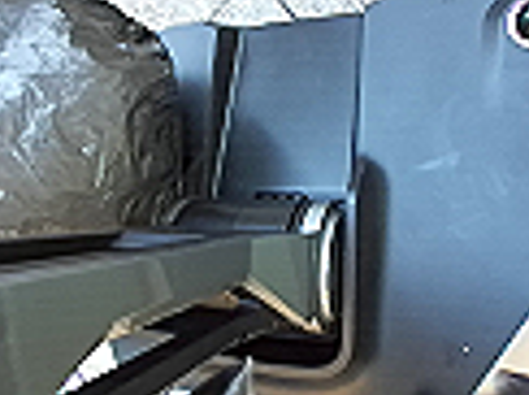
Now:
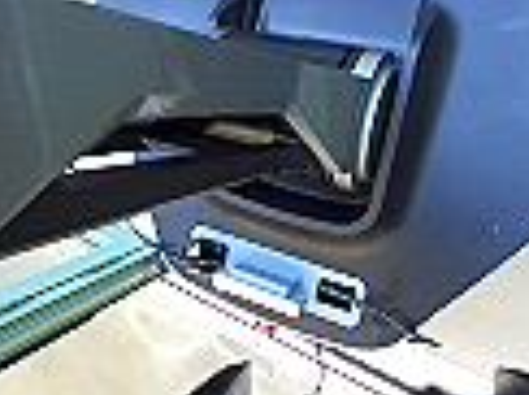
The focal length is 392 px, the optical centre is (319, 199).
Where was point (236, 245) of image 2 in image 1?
out of view
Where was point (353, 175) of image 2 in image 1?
[319, 320]
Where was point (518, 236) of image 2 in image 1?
[488, 352]
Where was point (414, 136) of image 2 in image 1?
[369, 271]
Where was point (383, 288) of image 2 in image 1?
out of view
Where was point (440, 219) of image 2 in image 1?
[410, 347]
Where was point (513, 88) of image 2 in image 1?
[445, 217]
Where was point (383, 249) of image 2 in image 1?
[363, 388]
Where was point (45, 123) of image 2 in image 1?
[21, 372]
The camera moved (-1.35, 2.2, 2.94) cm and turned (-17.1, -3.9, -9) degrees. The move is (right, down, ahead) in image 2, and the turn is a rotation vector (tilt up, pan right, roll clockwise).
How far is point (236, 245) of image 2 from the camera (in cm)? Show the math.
In image 1: out of view, so can't triangulate
Depth by eye: about 46.2 cm
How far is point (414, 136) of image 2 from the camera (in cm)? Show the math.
In image 1: (369, 271)
Lens distortion: small
With the camera's turn undone = (369, 271) rotated by (17.1, 3.9, 9) degrees = (393, 163)
Shift in y = 163 - 136 = 27 px
Pixels from centre = 163 - 199 = -36 px
Depth = (focal length * move down - pixels from centre * move ahead) / shift = (392 * 2.2 - (-36) * 2.94) / 27 = (862.4 - (-105.84)) / 27 = 968.24 / 27 = 35.9 cm
